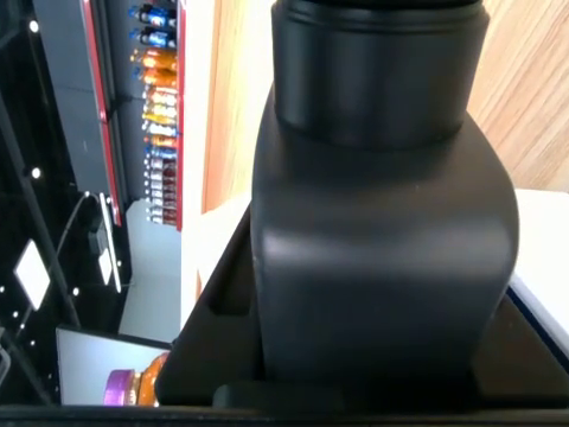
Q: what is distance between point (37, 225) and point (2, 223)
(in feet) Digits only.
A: 1.4
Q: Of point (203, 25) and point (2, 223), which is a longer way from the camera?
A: point (2, 223)
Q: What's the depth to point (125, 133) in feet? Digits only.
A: 7.0
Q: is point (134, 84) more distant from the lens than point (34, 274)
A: No.
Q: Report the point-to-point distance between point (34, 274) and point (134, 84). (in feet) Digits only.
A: 9.9
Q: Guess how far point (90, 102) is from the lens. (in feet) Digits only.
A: 6.8
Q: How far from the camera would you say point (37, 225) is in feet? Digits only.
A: 13.5
